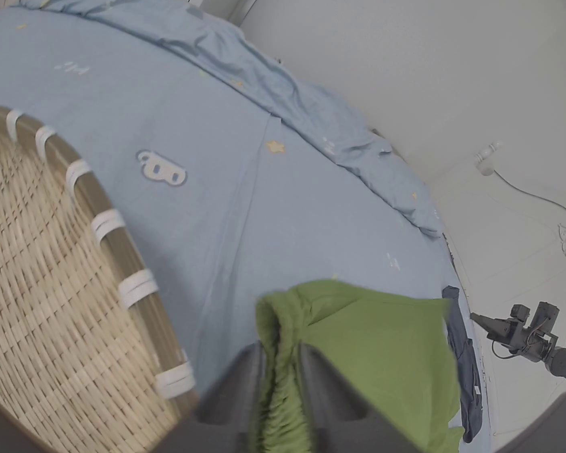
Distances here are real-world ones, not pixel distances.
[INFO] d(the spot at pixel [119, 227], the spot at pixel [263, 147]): 266mm
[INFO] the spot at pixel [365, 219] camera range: 392mm
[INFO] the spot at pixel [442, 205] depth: 1041mm
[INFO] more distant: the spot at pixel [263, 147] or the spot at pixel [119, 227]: the spot at pixel [263, 147]
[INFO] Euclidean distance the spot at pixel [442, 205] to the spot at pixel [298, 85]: 1106mm
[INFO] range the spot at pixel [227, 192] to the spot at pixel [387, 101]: 1520mm
